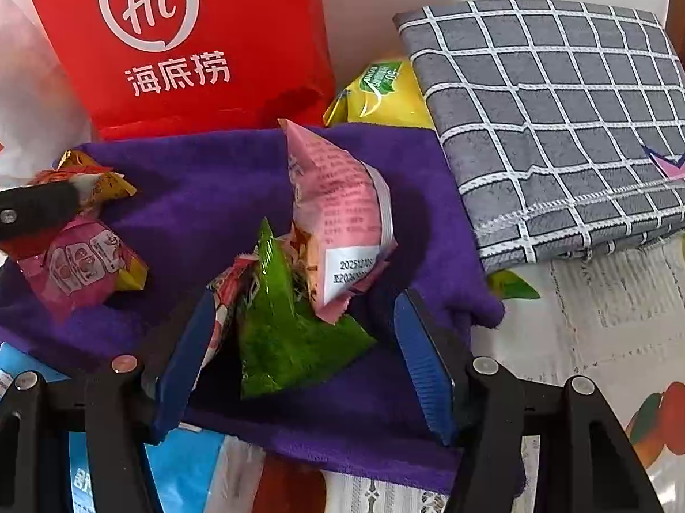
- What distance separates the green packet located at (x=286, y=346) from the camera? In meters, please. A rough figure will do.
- 0.15 meters
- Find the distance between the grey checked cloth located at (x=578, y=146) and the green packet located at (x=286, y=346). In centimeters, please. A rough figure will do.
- 24 centimeters
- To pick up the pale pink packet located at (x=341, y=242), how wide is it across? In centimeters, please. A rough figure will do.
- 5 centimeters
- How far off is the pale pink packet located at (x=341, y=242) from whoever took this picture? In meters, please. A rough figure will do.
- 0.16 meters
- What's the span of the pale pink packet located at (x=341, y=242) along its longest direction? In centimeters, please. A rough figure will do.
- 8 centimeters
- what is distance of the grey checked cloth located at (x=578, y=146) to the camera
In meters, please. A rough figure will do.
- 0.20 meters
